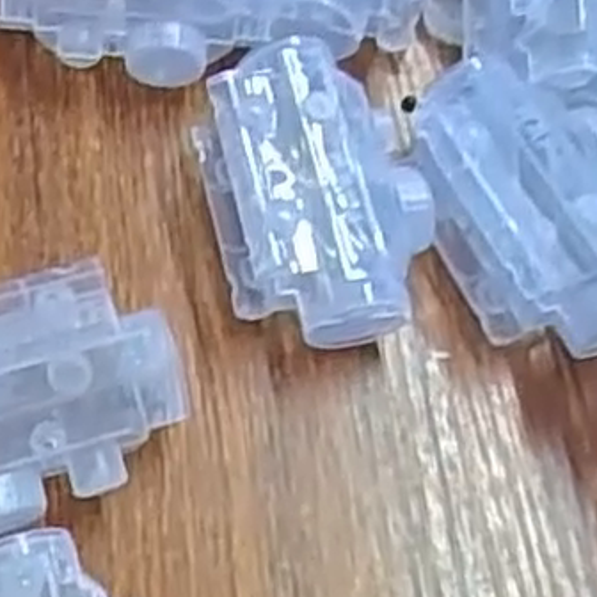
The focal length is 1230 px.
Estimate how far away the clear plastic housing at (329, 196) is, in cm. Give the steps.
Edges: (313, 40), (313, 349)
Physical size: about 7.0 cm
Size in the image = 349 - 40 = 309 px
Distance = focal length * physical size / size in the image = 1230 * 7.0 / 309 = 27.9 cm
